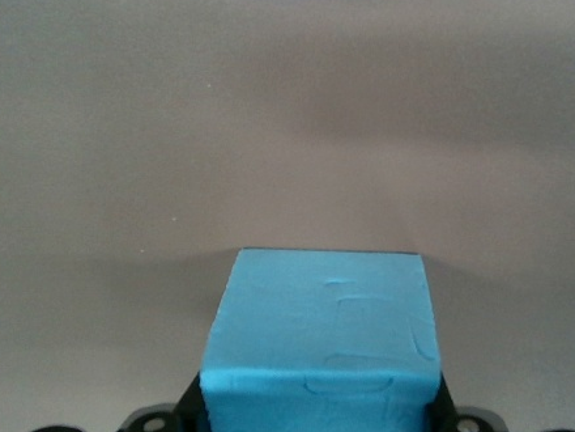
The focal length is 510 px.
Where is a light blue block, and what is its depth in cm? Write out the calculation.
Location: (320, 375)
Opposite edges: (201, 377), (439, 377)
Span in pixels = 439 − 201 = 238 px
Physical span ≈ 5.6 cm
Distance from the camera = focal length × physical span / span in pixels = 510 × 5.6 / 238 = 12.0 cm
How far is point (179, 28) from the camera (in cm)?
14.1
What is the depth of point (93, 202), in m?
0.162
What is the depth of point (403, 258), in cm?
16.8
